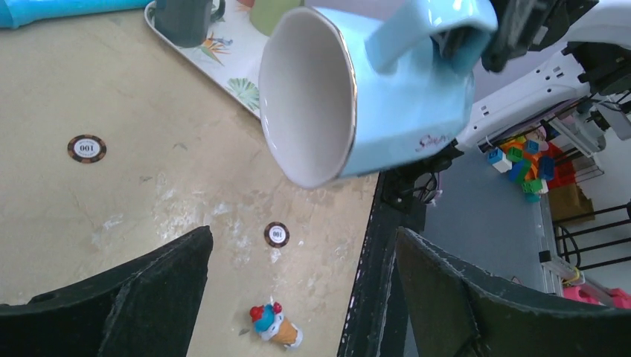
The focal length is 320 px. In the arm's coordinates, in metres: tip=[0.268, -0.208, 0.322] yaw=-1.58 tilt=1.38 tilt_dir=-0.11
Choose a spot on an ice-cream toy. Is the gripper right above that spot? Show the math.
Ice-cream toy: at (274, 329)
Where the gripper would land: (194, 312)
Gap right in the image ≈ 0.092 m
Gap up in the image ≈ -0.018 m
Image right, in the arm's axes = (cos(yaw), sin(yaw)) = (cos(-1.58), sin(-1.58)) = (-0.009, -1.000)
Image up, in the arm's axes = (-sin(yaw), cos(yaw)) = (1.000, -0.009)
Move = gap right × image right + gap up × image up = 0.092 × (-0.009, -1.000) + (-0.018) × (1.000, -0.009) = (-0.019, -0.092) m
Goal = tip + move = (0.268, -0.208) + (-0.019, -0.092) = (0.249, -0.300) m
Length of the move = √((-0.019)² + (-0.092)²) = 0.094 m
Lined up (within 0.02 m)? 0.094 ≥ 0.02, so no
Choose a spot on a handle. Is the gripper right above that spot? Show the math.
Handle: at (425, 18)
Where the gripper would land: (194, 312)
Gap right in the image ≈ 0.002 m
Gap up in the image ≈ 0.045 m
Image right, in the arm's axes = (cos(yaw), sin(yaw)) = (cos(-1.58), sin(-1.58)) = (-0.009, -1.000)
Image up, in the arm's axes = (-sin(yaw), cos(yaw)) = (1.000, -0.009)
Move = gap right × image right + gap up × image up = 0.002 × (-0.009, -1.000) + 0.045 × (1.000, -0.009) = (0.045, -0.002) m
Goal = tip + move = (0.268, -0.208) + (0.045, -0.002) = (0.313, -0.210) m
Length of the move = √(0.045² + (-0.002)²) = 0.045 m
Lined up (within 0.02 m)? 0.045 ≥ 0.02, so no
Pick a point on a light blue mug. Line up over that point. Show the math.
Light blue mug: at (367, 100)
Where the gripper would land: (194, 312)
Gap right in the image ≈ 0.002 m
Gap up in the image ≈ 0.037 m
Image right, in the arm's axes = (cos(yaw), sin(yaw)) = (cos(-1.58), sin(-1.58)) = (-0.009, -1.000)
Image up, in the arm's axes = (-sin(yaw), cos(yaw)) = (1.000, -0.009)
Move = gap right × image right + gap up × image up = 0.002 × (-0.009, -1.000) + 0.037 × (1.000, -0.009) = (0.037, -0.002) m
Goal = tip + move = (0.268, -0.208) + (0.037, -0.002) = (0.305, -0.210) m
Length of the move = √(0.037² + (-0.002)²) = 0.037 m
Already lined up (within 0.02 m)? 0.037 ≥ 0.02, so no
